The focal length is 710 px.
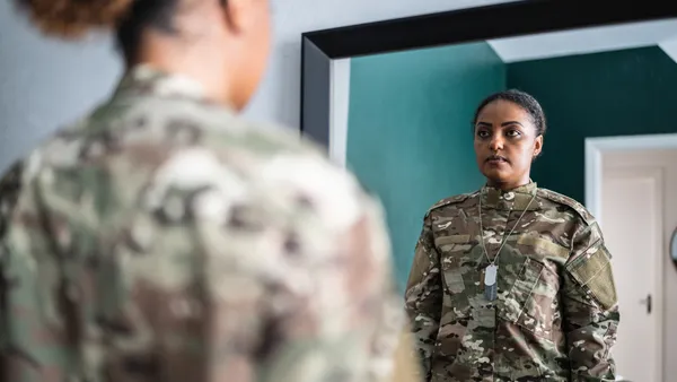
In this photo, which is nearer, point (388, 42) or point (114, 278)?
point (114, 278)

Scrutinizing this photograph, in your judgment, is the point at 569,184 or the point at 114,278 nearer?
the point at 114,278

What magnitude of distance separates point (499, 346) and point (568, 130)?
322 millimetres

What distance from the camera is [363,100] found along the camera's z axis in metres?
1.15

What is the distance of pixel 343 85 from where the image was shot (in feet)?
3.86

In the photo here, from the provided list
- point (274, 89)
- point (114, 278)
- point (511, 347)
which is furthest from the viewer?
point (274, 89)

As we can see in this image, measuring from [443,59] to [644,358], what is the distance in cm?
51

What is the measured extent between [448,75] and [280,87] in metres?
0.30

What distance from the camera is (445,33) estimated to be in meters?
1.09

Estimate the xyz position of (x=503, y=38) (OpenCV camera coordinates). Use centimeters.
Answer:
(24, -22, 104)

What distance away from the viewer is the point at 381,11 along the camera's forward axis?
1.18 metres

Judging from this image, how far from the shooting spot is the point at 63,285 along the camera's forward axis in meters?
0.36

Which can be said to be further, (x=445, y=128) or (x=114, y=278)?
(x=445, y=128)

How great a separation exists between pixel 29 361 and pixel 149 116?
0.14m

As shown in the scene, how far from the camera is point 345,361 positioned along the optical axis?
1.09 ft

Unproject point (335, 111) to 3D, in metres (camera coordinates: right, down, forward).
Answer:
(0.00, -0.13, 1.19)

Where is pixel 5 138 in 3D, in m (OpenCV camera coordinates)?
(-0.39, -0.06, 0.84)

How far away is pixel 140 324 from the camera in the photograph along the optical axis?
1.10 feet

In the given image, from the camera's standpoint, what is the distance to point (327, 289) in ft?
1.08

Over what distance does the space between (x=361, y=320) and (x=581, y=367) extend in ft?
2.42

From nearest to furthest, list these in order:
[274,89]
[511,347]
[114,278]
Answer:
[114,278] → [511,347] → [274,89]

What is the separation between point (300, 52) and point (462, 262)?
461mm

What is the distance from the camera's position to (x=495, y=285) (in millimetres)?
1019
